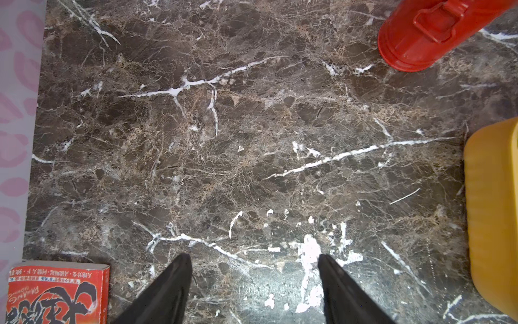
What is the lateral distance, with direction, from the gripper tips to the red book at (58, 293)?
Answer:
left by 29.4 centimeters
how far forward along the gripper's axis is the red book at (58, 293) relative to the finger tips
Answer:
roughly 9.7 centimeters
Quick one: in the hand's frame, is the red book at (58, 293) up or down from the tool line, and how far?
Answer:
down by 20.1 centimeters
